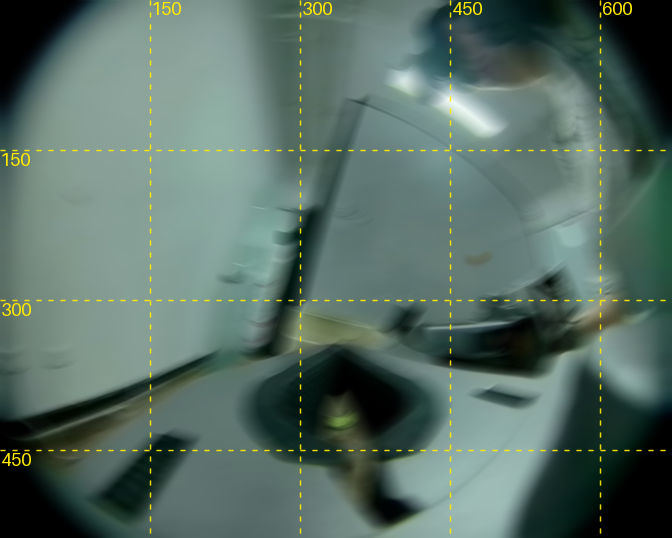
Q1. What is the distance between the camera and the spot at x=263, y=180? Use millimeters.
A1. 1983 mm

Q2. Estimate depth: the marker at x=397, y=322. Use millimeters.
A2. 174 mm

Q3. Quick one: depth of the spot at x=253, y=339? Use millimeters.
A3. 2213 mm

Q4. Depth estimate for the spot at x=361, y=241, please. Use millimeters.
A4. 306 mm

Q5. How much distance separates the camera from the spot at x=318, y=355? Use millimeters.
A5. 92 mm

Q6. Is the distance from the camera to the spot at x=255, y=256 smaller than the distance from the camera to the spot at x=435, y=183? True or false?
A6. False

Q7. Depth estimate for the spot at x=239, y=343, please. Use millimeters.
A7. 1935 mm

